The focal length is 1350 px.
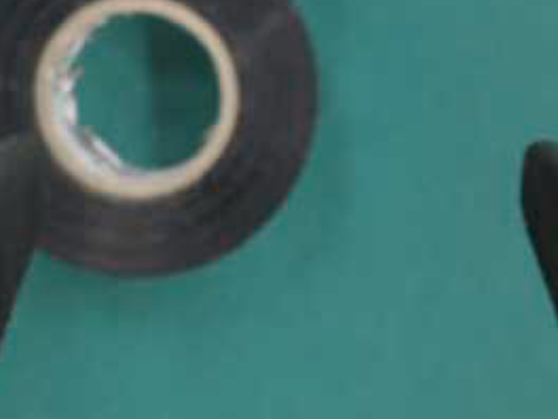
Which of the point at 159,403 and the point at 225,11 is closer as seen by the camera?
the point at 225,11

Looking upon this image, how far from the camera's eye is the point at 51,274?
0.272 meters

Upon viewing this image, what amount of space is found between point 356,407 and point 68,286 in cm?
6.3

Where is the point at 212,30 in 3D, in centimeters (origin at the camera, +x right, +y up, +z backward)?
(-1.2, 3.3, -24.8)

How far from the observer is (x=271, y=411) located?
27.7cm

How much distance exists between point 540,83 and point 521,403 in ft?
0.212

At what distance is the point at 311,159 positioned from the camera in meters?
0.269

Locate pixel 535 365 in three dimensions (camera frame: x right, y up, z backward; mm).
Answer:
(52, -31, -275)

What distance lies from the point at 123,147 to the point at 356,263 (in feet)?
0.171

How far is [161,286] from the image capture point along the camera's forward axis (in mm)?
273

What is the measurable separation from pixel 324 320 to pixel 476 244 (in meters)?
0.034

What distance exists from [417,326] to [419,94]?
1.85 inches

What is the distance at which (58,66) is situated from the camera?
25.0 cm

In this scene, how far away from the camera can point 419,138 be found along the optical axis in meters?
0.269

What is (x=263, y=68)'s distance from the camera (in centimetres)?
24.8

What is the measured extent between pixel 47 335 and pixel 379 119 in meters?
0.080

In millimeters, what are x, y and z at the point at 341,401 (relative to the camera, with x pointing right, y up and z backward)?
(13, -39, -276)

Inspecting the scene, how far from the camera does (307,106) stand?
0.819 ft

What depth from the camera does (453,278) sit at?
272 millimetres

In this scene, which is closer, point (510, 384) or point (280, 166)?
point (280, 166)
